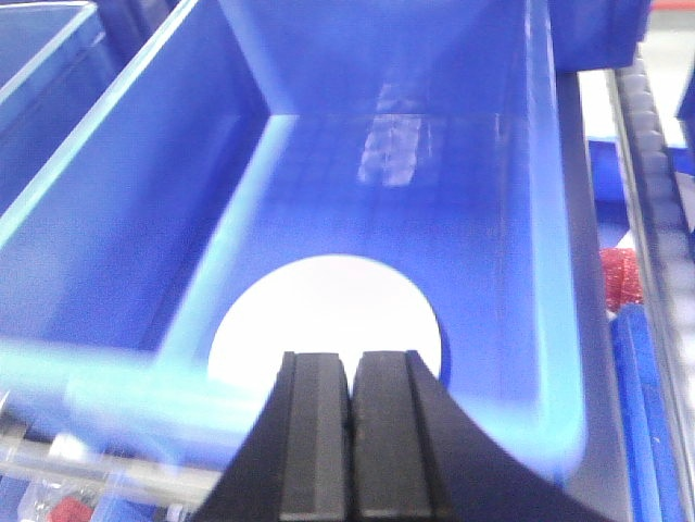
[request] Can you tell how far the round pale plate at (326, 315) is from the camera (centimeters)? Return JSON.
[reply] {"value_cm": 45.3}
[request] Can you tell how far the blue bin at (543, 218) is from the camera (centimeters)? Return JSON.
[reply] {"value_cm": 29.9}
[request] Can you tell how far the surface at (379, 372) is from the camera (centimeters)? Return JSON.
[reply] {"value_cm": 10.7}
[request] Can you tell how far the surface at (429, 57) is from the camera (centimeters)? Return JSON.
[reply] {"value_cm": 59.1}
